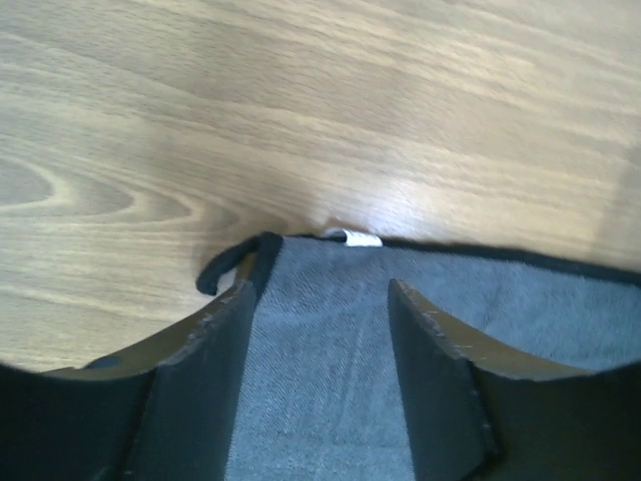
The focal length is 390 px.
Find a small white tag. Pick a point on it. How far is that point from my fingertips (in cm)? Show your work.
Where the fingertips would meet: pixel (317, 284), depth ~ 14.9 cm
Small white tag: pixel (355, 239), depth ~ 21.1 cm
Forward = object depth - fingertip depth = 21.1 - 14.9 = 6.2 cm
Right of the fingertips ~ 2.0 cm
Down from the fingertips ~ -1.6 cm
Distance = sqrt(forward**2 + right**2 + down**2) = sqrt(6.2**2 + 2.0**2 + (-1.6)**2) = 6.7 cm
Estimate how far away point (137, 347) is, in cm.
8.4
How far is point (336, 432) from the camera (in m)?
0.244
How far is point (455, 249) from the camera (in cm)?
22.5
